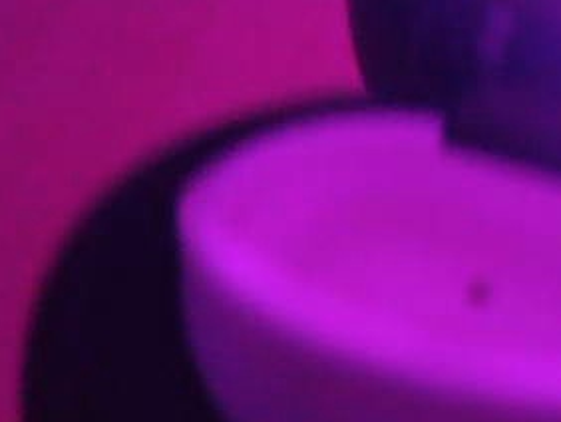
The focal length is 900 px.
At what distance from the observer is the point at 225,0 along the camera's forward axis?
56.8 centimetres

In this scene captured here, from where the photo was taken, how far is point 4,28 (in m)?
0.531

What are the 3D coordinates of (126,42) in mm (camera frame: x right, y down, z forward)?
(-83, -92, 522)

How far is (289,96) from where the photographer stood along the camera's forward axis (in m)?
0.481

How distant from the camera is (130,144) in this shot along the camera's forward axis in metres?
0.443

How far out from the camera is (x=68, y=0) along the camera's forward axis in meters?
0.561

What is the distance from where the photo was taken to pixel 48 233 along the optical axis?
0.389m

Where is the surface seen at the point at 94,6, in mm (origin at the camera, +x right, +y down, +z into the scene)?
(-106, -118, 557)

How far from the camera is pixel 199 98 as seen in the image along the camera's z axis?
47.8 cm

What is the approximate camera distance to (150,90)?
0.484 meters

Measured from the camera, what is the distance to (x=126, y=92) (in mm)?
481
